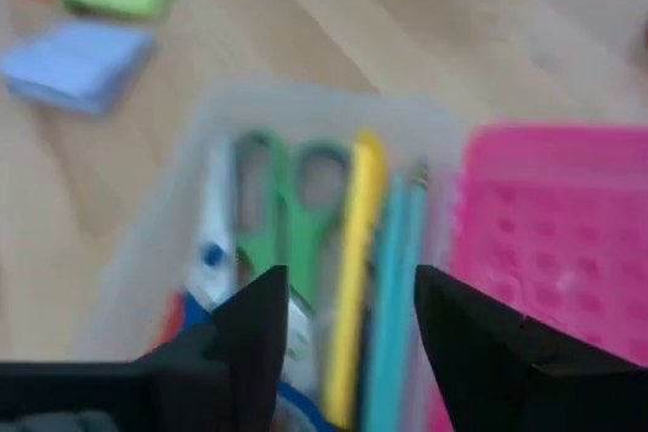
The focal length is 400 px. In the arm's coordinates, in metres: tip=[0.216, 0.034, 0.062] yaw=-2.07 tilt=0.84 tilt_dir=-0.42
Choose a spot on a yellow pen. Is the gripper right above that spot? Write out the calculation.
Yellow pen: at (350, 270)
Going straight down, the gripper lands at: (351, 328)
Error right in the image: about 0.000 m
Error up in the image: about 0.025 m
Image right, in the arm's axes = (cos(yaw), sin(yaw)) = (cos(-2.07), sin(-2.07)) = (-0.479, -0.878)
Image up, in the arm's axes = (-sin(yaw), cos(yaw)) = (0.878, -0.479)
Move = error right * image right + error up * image up = 0.000 * (-0.479, -0.878) + 0.025 * (0.878, -0.479) = (0.022, -0.012) m
New position = tip + move = (0.216, 0.034) + (0.022, -0.012) = (0.238, 0.022) m
Length of the move = sqrt(0.022^2 + (-0.012)^2) = 0.025 m
Lined up (within 0.02 m)? 0.025 >= 0.02, so no
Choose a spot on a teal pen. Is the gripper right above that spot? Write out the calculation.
Teal pen: at (395, 284)
Going straight down, the gripper lands at: (351, 328)
Error right in the image: about 0.019 m
Error up in the image: about 0.018 m
Image right, in the arm's axes = (cos(yaw), sin(yaw)) = (cos(-2.07), sin(-2.07)) = (-0.479, -0.878)
Image up, in the arm's axes = (-sin(yaw), cos(yaw)) = (0.878, -0.479)
Move = error right * image right + error up * image up = 0.019 * (-0.479, -0.878) + 0.018 * (0.878, -0.479) = (0.007, -0.025) m
New position = tip + move = (0.216, 0.034) + (0.007, -0.025) = (0.223, 0.009) m
Length of the move = sqrt(0.007^2 + (-0.025)^2) = 0.026 m
Lined up (within 0.02 m)? 0.026 >= 0.02, so no
